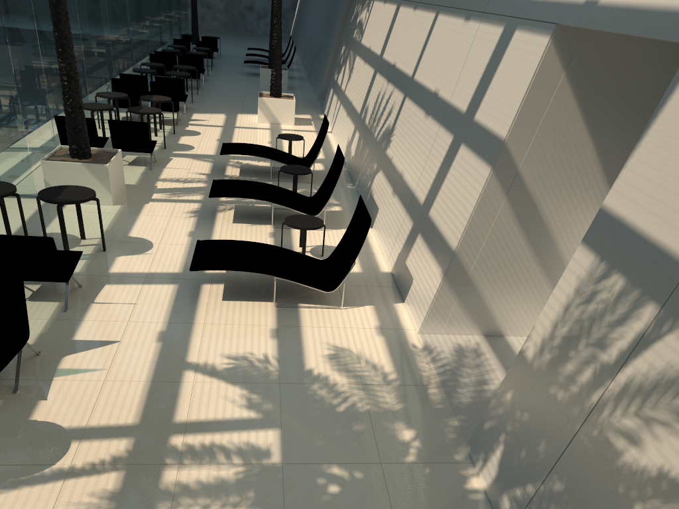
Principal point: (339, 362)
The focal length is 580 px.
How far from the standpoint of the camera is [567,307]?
4122 mm

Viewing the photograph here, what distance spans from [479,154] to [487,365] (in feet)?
7.35

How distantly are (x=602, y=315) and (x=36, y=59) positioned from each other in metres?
11.2

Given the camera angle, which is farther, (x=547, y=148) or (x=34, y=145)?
(x=34, y=145)

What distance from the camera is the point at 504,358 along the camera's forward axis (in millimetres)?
6469

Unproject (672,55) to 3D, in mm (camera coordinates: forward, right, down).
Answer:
(5357, 3087, -2843)

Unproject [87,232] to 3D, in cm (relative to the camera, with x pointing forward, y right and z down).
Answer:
(834, -363, -186)

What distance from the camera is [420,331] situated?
6.73 metres

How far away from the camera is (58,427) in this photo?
4845 mm

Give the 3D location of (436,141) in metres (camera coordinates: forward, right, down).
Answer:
(7.46, 1.25, -2.85)

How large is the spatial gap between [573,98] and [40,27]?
9.81m

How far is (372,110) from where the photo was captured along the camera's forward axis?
11.4 metres

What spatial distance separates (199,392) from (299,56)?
3009cm

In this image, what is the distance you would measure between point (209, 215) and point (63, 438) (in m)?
5.54

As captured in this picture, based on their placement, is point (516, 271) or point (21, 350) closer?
point (21, 350)

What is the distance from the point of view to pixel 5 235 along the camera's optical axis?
588 centimetres

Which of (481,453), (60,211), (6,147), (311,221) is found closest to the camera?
(481,453)

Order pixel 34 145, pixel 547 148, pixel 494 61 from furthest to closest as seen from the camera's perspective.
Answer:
pixel 34 145 → pixel 494 61 → pixel 547 148

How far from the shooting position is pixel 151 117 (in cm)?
1507

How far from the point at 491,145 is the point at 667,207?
281 cm

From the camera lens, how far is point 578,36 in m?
5.18

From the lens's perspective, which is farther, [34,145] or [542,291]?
[34,145]

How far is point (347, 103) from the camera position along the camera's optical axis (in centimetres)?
1424
